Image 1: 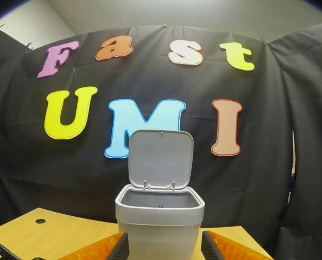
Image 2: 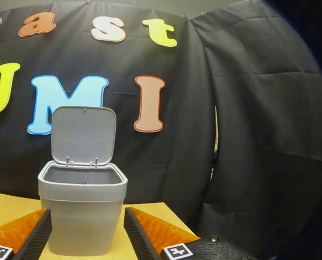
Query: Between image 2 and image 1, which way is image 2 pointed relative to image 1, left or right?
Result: right
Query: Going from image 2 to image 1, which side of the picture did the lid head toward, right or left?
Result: right
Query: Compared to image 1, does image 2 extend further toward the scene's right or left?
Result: right
